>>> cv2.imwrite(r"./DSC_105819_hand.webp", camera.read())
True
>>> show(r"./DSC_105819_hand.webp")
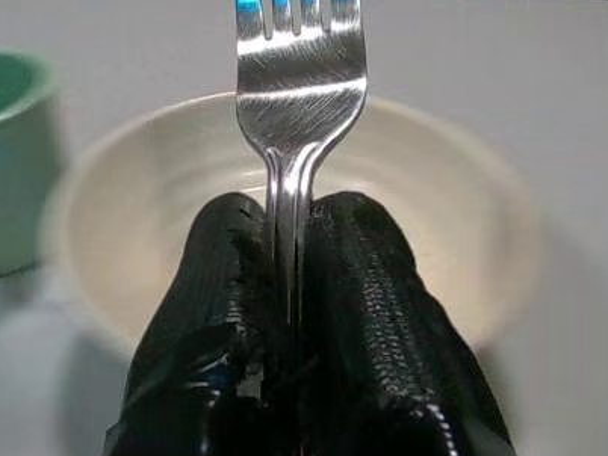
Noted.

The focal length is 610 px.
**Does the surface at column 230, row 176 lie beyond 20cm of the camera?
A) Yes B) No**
A)

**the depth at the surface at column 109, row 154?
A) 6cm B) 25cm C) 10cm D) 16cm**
B)

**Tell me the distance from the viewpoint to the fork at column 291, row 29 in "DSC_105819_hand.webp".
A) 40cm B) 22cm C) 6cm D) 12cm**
D)

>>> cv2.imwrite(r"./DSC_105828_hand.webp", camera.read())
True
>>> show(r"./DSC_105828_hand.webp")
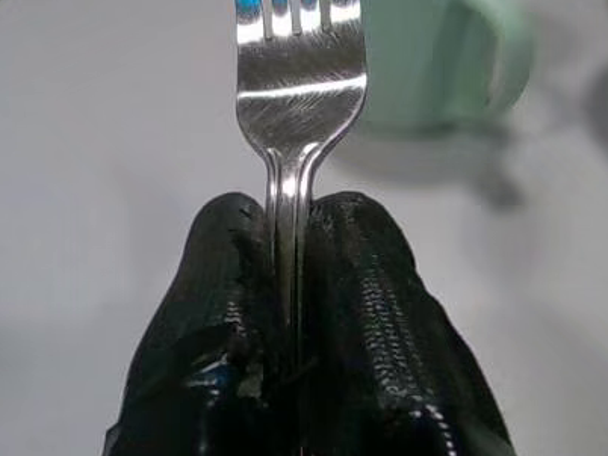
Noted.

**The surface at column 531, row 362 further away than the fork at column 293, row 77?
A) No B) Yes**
B)

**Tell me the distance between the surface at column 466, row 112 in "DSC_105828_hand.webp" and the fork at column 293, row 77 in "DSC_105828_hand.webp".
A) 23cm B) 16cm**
B)

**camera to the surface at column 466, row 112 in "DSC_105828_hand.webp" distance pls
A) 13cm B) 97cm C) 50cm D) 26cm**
D)

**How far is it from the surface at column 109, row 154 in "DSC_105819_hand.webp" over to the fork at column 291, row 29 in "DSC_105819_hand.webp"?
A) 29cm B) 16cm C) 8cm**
B)

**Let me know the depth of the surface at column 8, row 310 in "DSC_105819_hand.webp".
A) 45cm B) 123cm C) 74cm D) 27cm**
D)

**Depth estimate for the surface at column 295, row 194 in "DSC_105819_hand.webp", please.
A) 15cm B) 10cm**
B)

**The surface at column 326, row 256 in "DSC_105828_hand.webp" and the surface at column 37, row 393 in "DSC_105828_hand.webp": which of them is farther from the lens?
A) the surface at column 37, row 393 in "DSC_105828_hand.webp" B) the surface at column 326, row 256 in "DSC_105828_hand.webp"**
A)

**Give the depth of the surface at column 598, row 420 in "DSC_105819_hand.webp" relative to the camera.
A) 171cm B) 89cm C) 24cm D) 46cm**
C)

